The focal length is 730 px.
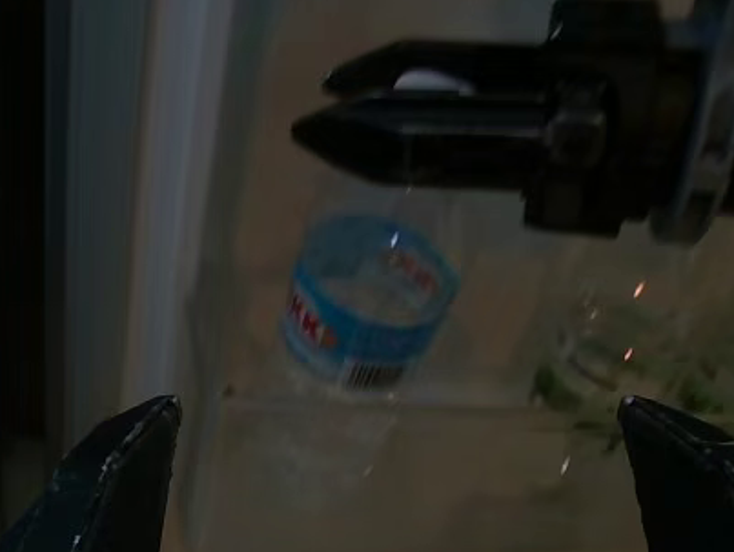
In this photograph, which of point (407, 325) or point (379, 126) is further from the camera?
point (407, 325)

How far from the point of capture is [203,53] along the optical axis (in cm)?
24.4

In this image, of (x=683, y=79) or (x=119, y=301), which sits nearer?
(x=683, y=79)

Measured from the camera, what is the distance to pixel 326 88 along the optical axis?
25.3 centimetres

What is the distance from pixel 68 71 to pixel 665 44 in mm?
200

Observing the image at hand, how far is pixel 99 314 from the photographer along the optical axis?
0.303m

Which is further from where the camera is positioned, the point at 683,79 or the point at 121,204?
the point at 121,204

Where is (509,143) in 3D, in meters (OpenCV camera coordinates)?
(0.036, -0.034, 0.189)

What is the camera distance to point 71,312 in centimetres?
31.0

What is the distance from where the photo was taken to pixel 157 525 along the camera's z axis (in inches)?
3.67

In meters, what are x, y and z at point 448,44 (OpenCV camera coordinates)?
(0.024, -0.067, 0.219)

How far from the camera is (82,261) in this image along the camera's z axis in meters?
0.296

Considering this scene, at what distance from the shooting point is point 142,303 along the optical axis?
0.288 metres

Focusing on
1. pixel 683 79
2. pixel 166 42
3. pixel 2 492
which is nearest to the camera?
pixel 683 79

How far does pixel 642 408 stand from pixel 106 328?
253 mm

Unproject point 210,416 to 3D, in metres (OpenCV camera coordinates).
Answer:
(-0.062, 0.055, 0.282)

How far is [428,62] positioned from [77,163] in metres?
0.144

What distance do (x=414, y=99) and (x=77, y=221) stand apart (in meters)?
0.160

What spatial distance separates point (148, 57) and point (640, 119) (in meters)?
0.161

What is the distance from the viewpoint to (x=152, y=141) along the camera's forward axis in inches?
10.30

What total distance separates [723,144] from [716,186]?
0.011m

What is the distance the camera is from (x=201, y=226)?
0.890 feet

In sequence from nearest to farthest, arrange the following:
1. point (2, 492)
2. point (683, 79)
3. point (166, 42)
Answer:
1. point (683, 79)
2. point (166, 42)
3. point (2, 492)
